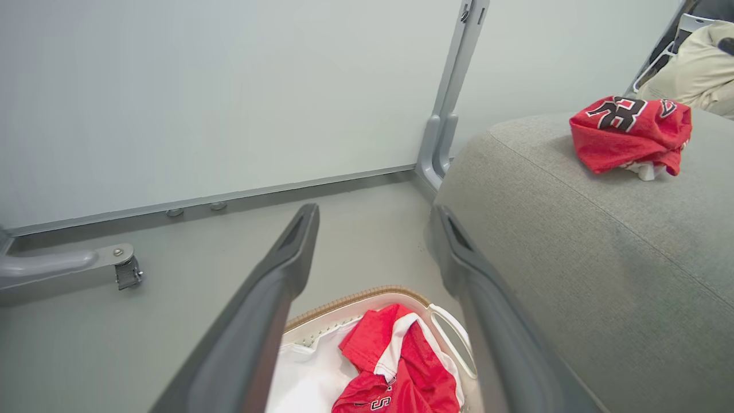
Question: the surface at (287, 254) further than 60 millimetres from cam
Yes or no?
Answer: Yes.

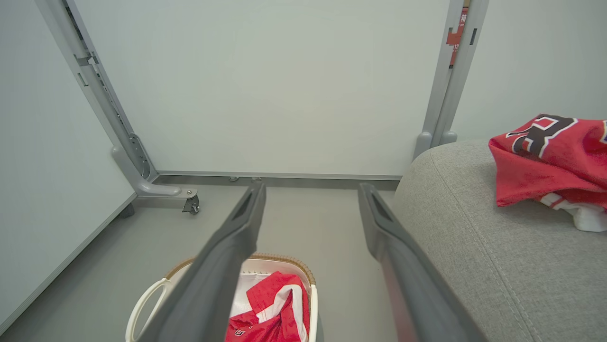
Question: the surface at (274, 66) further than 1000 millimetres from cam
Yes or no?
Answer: No.

